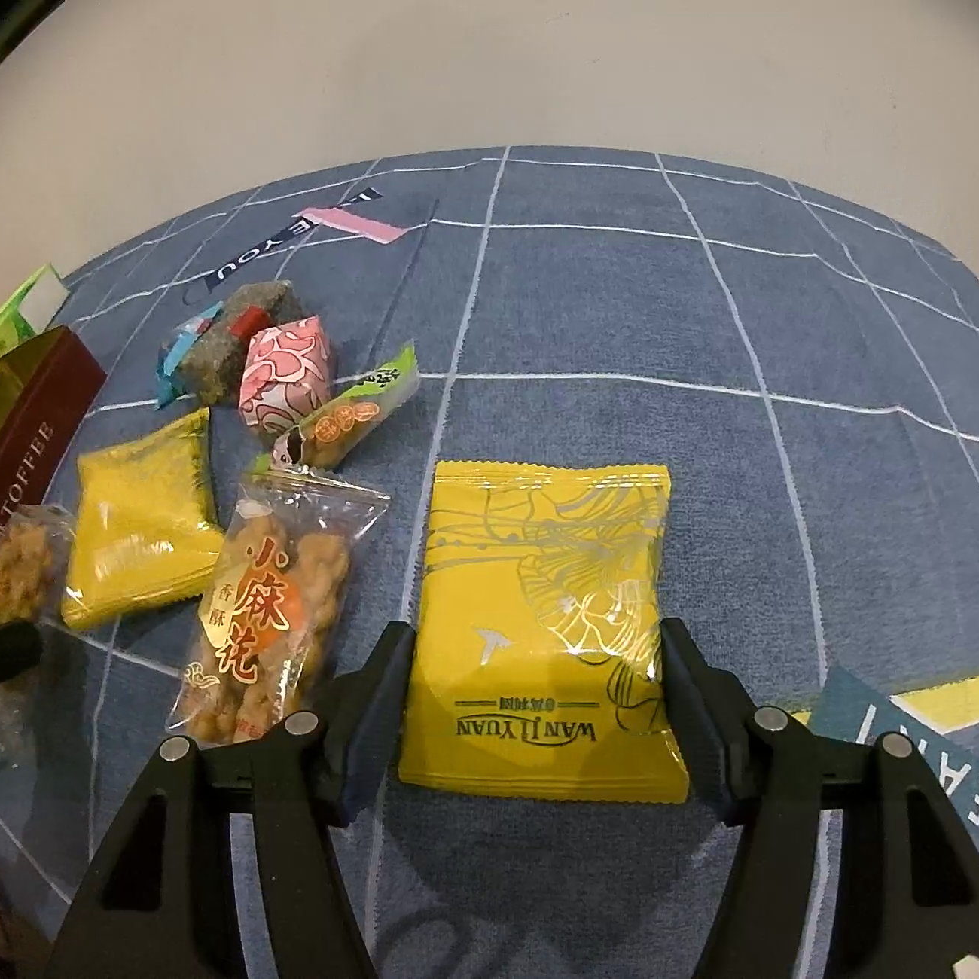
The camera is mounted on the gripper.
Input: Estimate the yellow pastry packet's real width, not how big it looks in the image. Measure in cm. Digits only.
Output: 5.9
